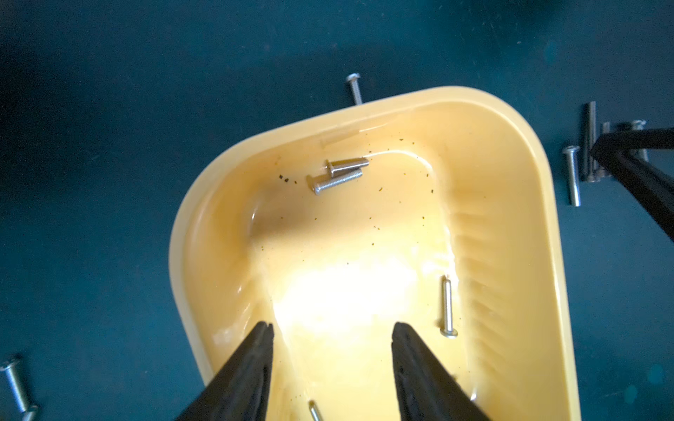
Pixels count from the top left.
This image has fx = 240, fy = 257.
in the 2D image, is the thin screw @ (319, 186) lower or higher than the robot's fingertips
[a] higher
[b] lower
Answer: a
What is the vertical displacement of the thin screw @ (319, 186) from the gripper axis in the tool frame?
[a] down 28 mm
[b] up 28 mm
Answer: b
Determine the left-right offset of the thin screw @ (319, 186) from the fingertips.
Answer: left 9 mm
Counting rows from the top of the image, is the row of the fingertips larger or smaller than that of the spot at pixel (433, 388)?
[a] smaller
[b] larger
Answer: a
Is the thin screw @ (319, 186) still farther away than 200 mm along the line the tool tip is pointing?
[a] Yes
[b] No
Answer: b
